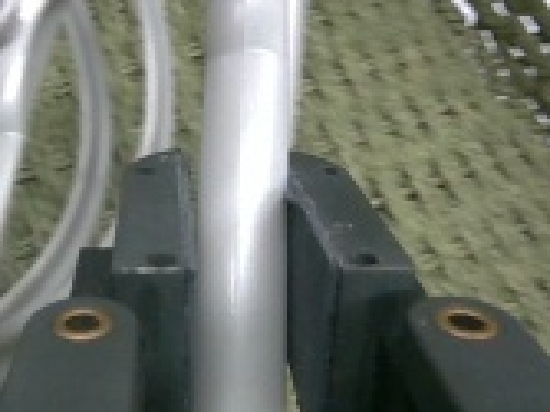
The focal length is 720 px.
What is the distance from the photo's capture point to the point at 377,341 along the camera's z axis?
8.0 centimetres

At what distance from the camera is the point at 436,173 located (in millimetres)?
242

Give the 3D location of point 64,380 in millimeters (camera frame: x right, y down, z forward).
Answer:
(-18, 15, 61)

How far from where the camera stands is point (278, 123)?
0.10m

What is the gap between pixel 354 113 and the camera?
0.24 m

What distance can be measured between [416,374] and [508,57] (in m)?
0.21

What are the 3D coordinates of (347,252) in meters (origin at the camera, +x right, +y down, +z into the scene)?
(0.008, 0.005, 0.082)

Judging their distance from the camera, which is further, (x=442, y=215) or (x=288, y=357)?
(x=442, y=215)

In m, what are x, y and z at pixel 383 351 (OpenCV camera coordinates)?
(0.011, 0.015, 0.080)

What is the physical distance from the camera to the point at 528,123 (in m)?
0.26

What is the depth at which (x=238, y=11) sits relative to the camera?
4.18 inches

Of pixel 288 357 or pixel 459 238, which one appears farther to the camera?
pixel 459 238

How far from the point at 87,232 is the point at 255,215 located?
0.10 metres

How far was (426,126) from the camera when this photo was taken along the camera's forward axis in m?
0.25

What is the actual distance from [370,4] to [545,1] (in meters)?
0.06

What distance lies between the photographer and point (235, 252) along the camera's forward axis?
0.09 meters

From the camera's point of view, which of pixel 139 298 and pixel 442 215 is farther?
pixel 442 215

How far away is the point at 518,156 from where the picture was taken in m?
0.25

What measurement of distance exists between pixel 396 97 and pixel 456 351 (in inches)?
7.48

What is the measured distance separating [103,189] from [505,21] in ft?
0.49

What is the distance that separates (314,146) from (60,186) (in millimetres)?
82
